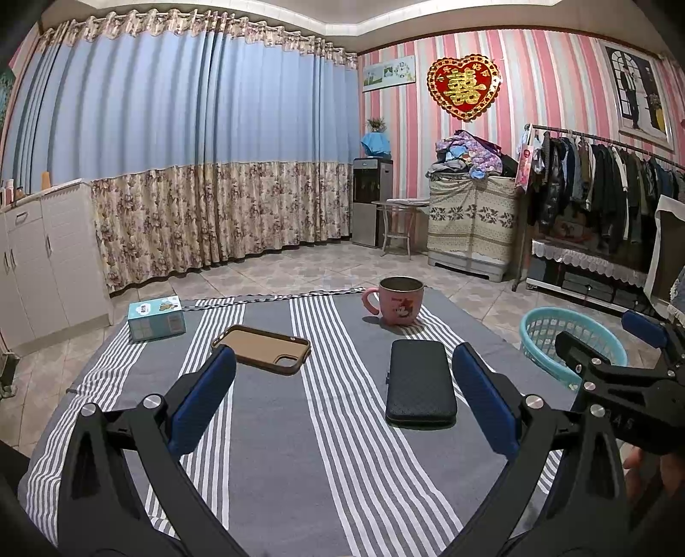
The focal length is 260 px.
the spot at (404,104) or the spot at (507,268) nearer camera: spot at (507,268)
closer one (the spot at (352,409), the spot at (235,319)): spot at (352,409)
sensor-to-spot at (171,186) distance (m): 1.78
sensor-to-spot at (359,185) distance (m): 2.96
